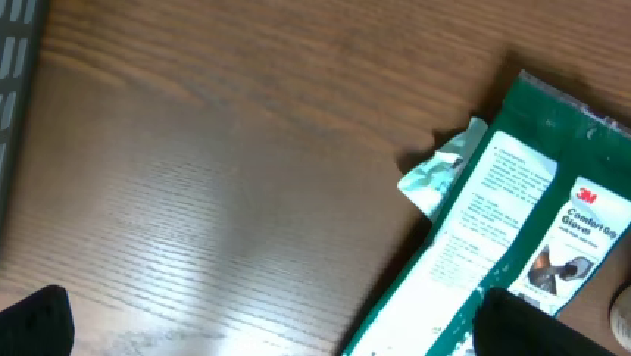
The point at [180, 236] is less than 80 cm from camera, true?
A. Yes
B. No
A

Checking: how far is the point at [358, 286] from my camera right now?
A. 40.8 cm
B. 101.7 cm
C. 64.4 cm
A

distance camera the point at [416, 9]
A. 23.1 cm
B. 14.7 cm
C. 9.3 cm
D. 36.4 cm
D

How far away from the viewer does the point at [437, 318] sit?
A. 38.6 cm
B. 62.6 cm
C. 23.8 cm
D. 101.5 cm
A

